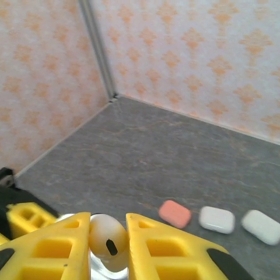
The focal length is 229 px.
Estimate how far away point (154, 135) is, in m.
0.67
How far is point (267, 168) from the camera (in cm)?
49.5
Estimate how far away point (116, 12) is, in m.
0.69
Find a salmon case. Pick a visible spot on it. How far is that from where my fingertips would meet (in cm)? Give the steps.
Where the fingertips would meet: at (110, 223), depth ≈ 9.3 cm
Salmon case: at (175, 214), depth ≈ 45.3 cm
Ahead = object depth - fingertip depth = 45.3 - 9.3 = 36.0 cm
Right of the fingertips ≈ 13.2 cm
Down from the fingertips ≈ 11.7 cm
Straight-line distance = sqrt(ahead^2 + right^2 + down^2) = sqrt(36.0^2 + 13.2^2 + 11.7^2) = 40.1 cm
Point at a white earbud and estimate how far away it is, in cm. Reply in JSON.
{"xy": [108, 241], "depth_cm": 8.4}
